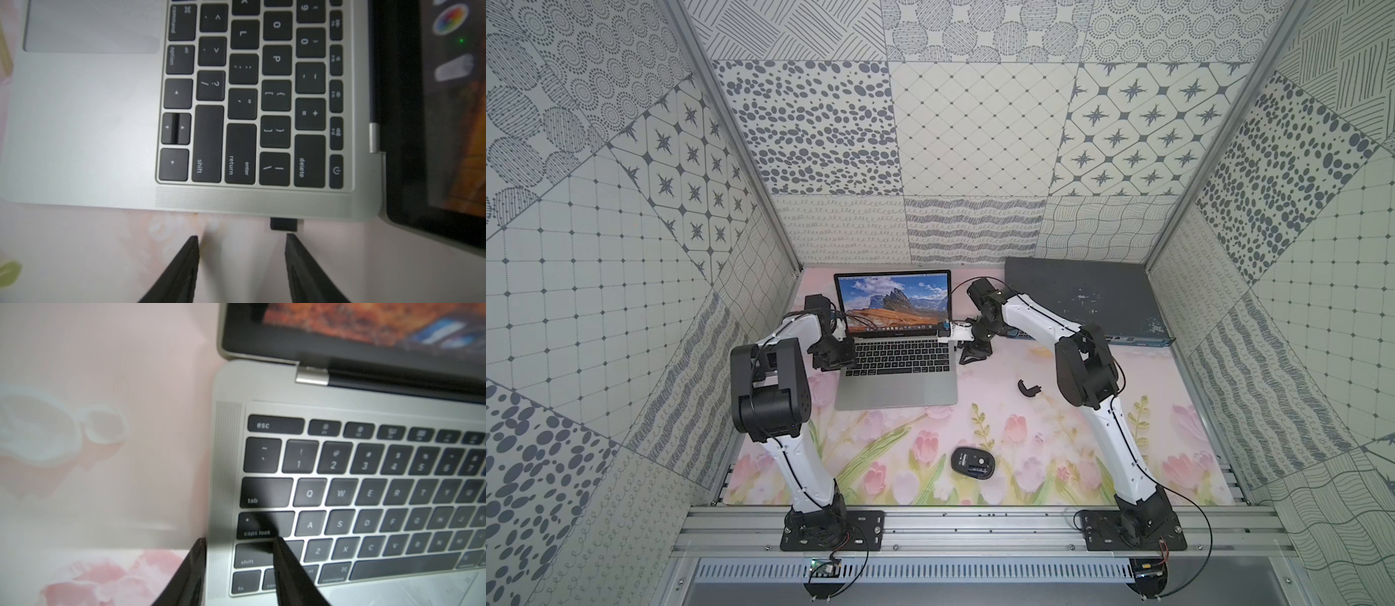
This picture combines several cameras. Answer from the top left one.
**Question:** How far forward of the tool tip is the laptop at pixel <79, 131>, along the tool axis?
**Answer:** 3.0 cm

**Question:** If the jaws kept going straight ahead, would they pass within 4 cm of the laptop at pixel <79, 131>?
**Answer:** no

